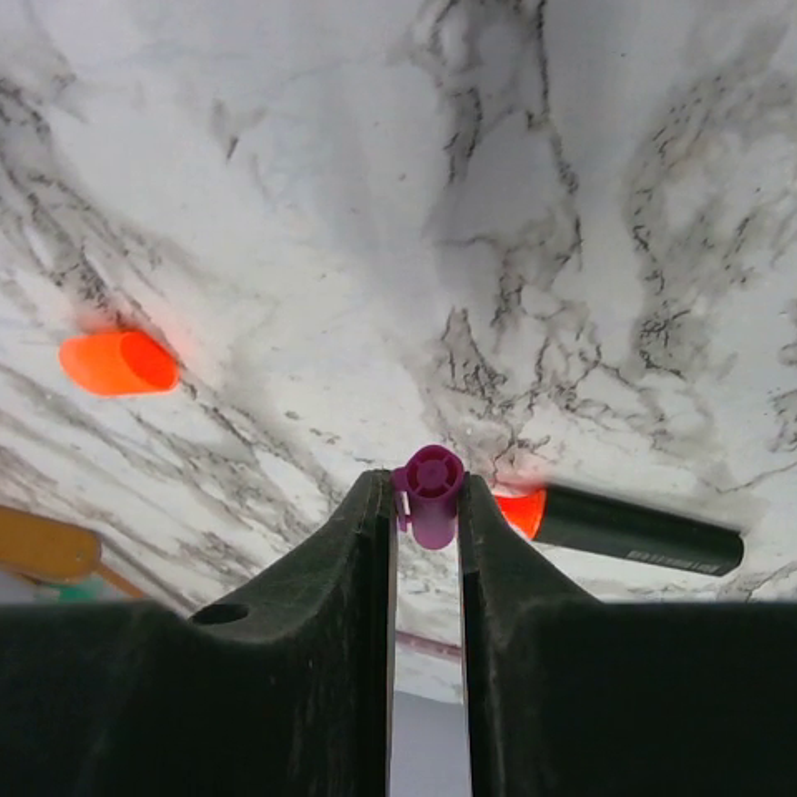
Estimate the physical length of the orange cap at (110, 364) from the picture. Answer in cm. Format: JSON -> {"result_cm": 3.6}
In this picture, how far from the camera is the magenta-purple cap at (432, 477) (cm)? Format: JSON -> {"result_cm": 14.0}
